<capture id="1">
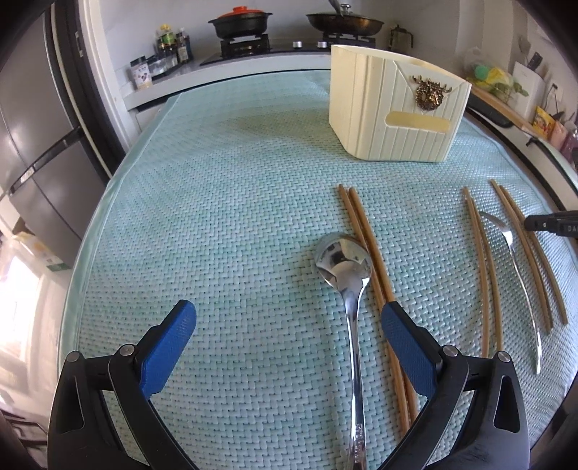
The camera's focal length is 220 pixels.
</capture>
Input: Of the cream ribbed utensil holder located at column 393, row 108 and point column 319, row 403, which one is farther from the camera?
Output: The cream ribbed utensil holder located at column 393, row 108.
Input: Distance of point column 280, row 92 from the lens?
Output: 17.4 inches.
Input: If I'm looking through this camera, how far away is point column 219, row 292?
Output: 7.8 inches.
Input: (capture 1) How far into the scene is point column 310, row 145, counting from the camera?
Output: 12.0 inches.
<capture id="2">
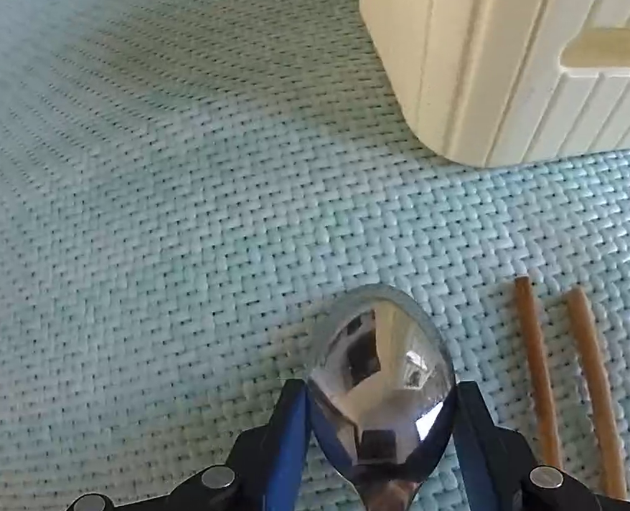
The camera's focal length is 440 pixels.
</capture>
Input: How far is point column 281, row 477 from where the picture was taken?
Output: 3.0 inches.
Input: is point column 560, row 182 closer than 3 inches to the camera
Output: No.
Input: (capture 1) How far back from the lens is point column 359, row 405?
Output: 5.0 inches.
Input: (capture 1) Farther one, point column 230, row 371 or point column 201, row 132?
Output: Point column 201, row 132.
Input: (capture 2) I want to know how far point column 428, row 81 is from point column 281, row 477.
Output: 4.5 inches.
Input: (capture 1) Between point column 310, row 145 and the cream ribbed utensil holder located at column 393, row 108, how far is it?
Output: 5.7 inches.
